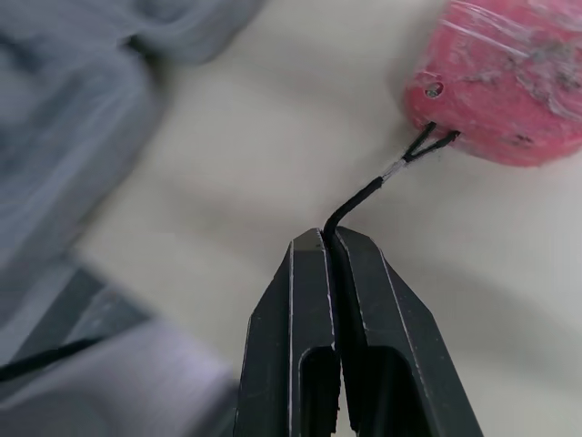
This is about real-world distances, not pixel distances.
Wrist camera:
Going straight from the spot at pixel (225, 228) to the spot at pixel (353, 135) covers 4.8 cm.
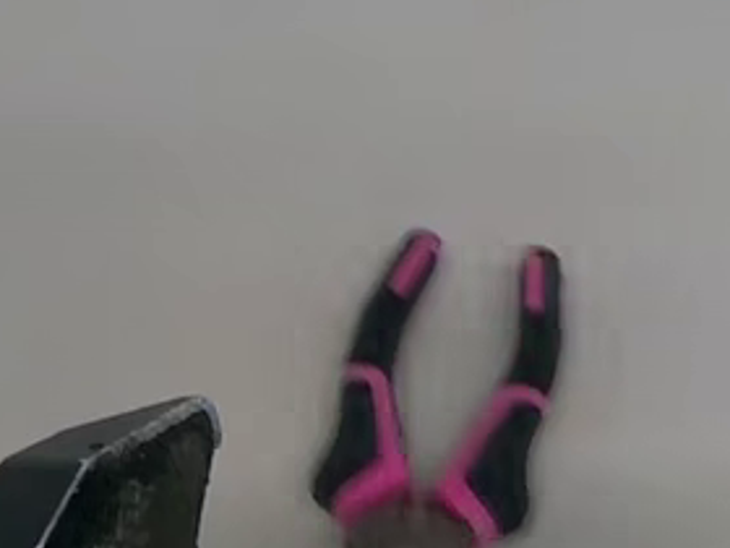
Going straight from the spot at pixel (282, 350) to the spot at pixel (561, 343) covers 7.7 cm.
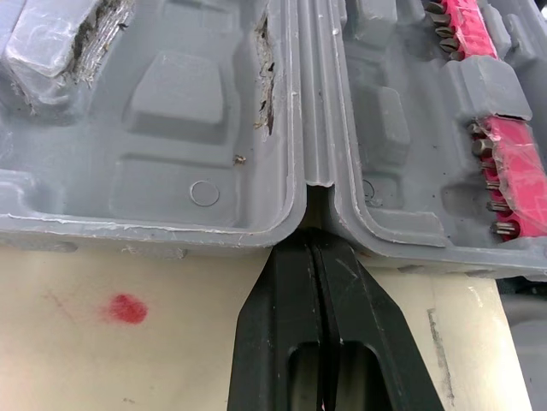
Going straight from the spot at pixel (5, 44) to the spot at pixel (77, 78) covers 1.6 cm.
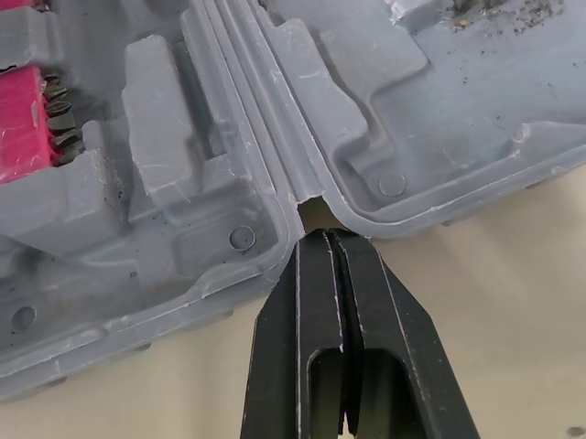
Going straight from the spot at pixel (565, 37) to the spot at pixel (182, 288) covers 13.8 cm.
